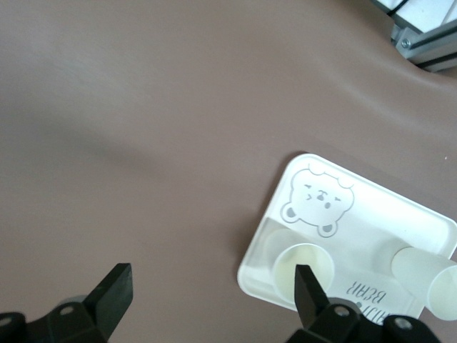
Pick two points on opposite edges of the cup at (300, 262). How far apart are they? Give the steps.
True size ≈ 7.1 cm
Opposite edges: (270, 269), (331, 256)
Size in the image = √((331 - 270)² + (269 - 256)²) = 62 px
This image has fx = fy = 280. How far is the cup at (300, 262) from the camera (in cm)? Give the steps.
Distance from the camera = focal length × true size / size in the image = 280 × 7.1 / 62 = 32.1 cm
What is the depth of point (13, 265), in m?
0.359
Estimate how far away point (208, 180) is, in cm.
37.7
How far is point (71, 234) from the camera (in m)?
0.363
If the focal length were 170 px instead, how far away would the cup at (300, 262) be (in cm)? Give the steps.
Distance from the camera = focal length × true size / size in the image = 170 × 7.1 / 62 = 19.5 cm
